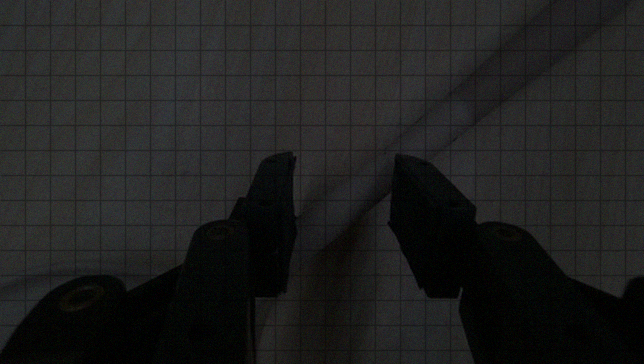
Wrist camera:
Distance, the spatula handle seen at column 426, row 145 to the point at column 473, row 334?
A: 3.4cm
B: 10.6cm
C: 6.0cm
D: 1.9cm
C: 6.0cm
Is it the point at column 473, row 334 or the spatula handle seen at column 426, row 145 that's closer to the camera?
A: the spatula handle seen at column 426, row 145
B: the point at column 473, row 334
B: the point at column 473, row 334
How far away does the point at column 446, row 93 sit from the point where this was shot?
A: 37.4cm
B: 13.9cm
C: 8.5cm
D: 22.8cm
B: 13.9cm
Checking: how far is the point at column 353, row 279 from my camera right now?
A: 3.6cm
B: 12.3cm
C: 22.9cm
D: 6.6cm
B: 12.3cm
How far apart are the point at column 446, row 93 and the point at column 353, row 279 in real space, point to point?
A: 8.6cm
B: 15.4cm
A: 8.6cm
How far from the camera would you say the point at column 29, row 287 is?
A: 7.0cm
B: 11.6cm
B: 11.6cm
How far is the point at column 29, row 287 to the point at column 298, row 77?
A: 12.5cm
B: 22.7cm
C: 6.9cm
A: 12.5cm
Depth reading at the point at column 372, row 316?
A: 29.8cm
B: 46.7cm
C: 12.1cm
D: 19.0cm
C: 12.1cm
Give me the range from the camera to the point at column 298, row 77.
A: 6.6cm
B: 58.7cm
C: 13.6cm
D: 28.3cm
C: 13.6cm
